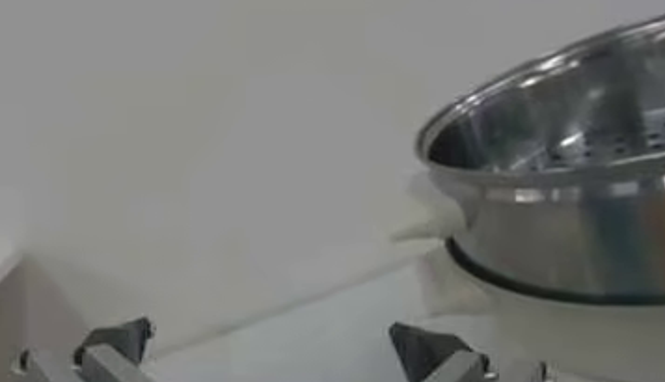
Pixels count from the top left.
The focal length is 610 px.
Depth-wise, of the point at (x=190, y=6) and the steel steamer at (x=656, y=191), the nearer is the steel steamer at (x=656, y=191).
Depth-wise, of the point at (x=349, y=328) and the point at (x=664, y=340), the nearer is the point at (x=664, y=340).
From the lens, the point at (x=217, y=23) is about 69 cm away.
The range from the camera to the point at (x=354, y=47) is 71 cm.
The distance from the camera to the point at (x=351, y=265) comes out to 77 cm.
